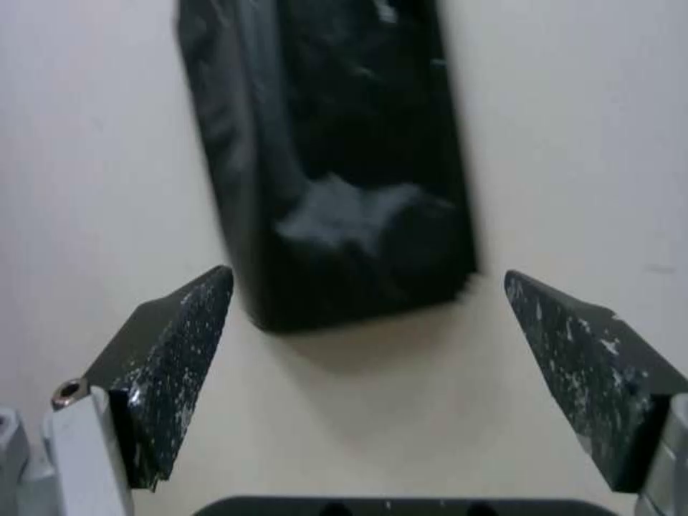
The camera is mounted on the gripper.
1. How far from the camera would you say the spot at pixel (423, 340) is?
42.1 centimeters
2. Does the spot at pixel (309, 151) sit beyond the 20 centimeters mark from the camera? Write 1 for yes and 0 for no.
1
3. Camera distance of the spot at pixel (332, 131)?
33.0 centimeters
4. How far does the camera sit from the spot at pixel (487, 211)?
35.4 centimeters
